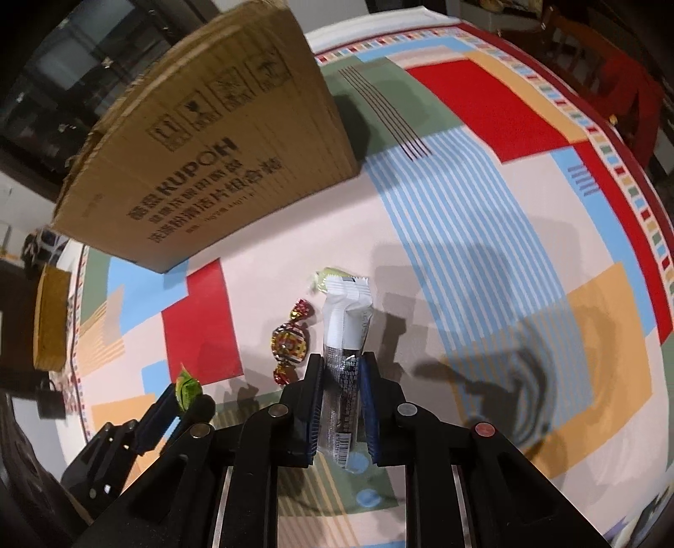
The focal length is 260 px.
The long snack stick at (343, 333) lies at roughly 110 millimetres from the camera.
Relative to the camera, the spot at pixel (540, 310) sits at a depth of 134 millimetres.
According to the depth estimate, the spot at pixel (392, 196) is 182 millimetres from the camera.
